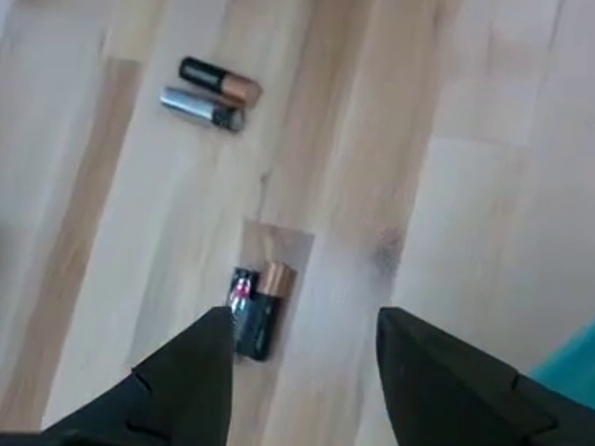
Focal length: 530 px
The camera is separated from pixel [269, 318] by 10 inches.
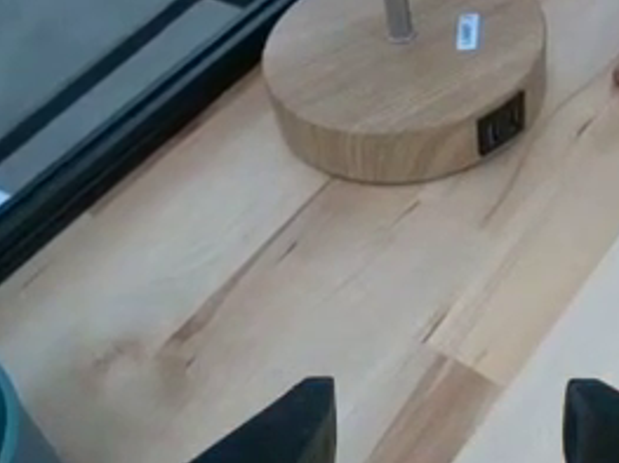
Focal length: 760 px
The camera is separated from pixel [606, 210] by 13 inches.
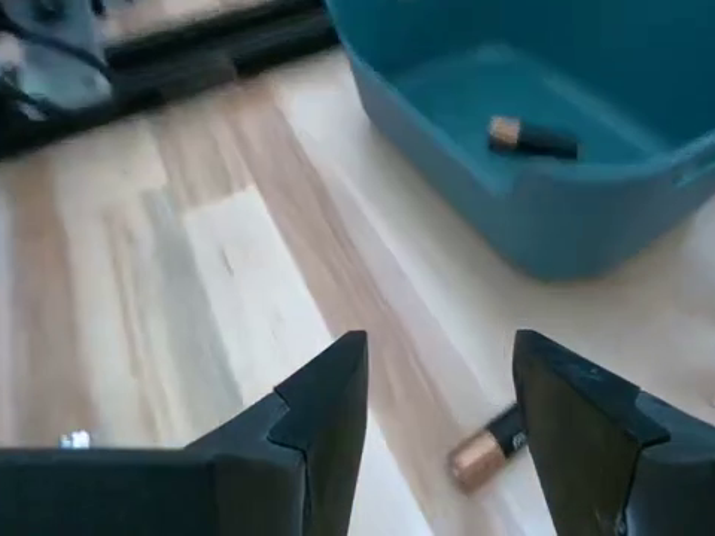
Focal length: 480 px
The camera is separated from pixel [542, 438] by 3 inches.
